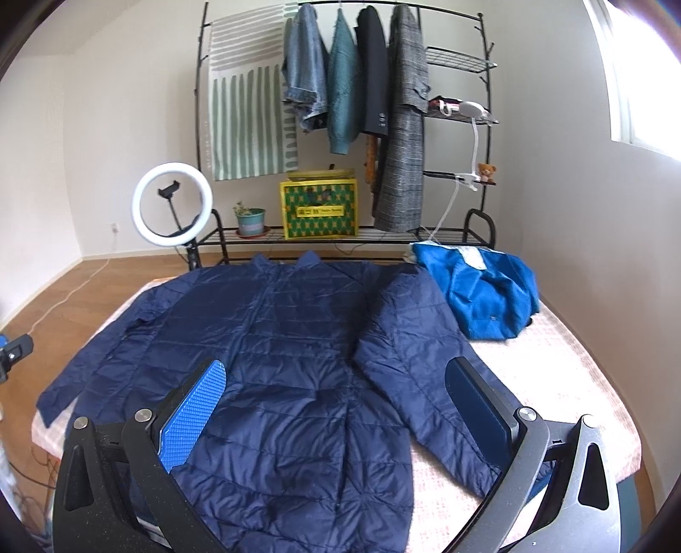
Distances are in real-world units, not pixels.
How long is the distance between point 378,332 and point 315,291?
0.724 ft

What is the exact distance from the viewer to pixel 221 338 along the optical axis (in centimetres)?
41.3

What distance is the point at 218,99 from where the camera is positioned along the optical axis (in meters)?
0.890

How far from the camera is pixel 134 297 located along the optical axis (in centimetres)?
61.1

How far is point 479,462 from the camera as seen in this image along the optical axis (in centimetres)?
21.0

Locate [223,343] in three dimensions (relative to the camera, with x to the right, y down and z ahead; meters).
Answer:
(-0.190, 0.106, 0.400)

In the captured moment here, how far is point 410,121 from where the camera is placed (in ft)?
2.502

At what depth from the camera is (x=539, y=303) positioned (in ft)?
1.323

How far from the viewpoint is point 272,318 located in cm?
47.6

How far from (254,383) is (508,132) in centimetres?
182.0

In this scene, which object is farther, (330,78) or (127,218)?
(127,218)

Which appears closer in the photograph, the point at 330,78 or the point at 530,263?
the point at 330,78

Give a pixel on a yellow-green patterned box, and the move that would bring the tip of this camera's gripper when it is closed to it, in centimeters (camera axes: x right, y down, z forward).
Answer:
(318,211), offset (-7.6, -33.1, 95.4)

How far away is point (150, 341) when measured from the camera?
40.1 cm

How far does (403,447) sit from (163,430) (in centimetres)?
26.9

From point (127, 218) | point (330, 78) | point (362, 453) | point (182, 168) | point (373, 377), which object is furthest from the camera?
point (127, 218)

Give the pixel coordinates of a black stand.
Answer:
(171, 204)

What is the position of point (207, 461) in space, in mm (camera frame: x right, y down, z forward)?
(-140, 198, 206)

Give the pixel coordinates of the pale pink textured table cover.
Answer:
(549, 383)

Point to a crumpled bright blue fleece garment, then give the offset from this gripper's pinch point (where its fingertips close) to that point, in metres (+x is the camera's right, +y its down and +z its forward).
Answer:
[485, 294], offset (0.288, -0.010, 0.314)

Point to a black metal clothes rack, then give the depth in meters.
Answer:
(489, 143), 0.951 meters

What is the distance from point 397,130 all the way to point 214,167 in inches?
32.77
